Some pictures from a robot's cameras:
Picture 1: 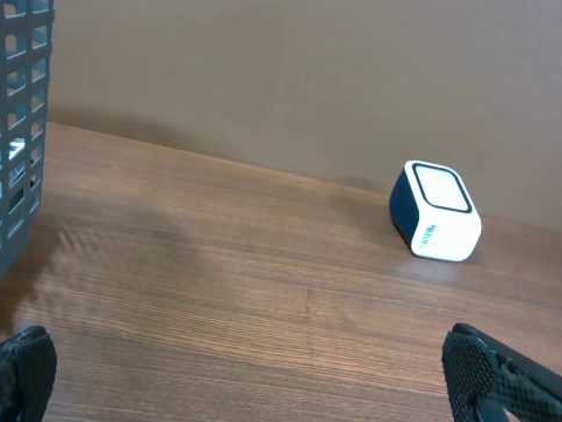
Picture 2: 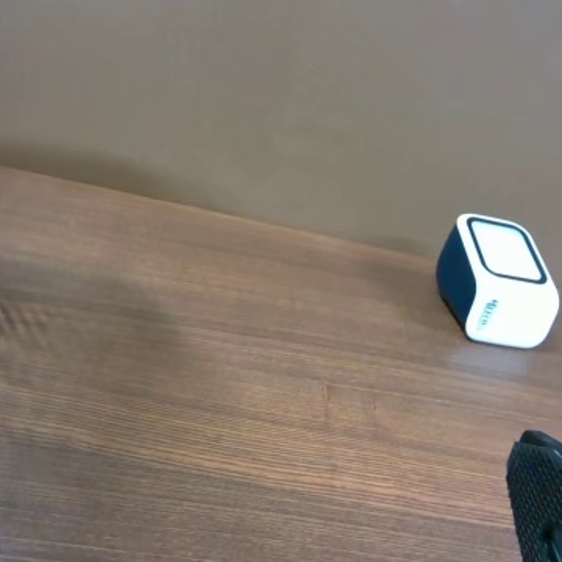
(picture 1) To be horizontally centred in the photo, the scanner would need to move left.
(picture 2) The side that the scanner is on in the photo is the right.
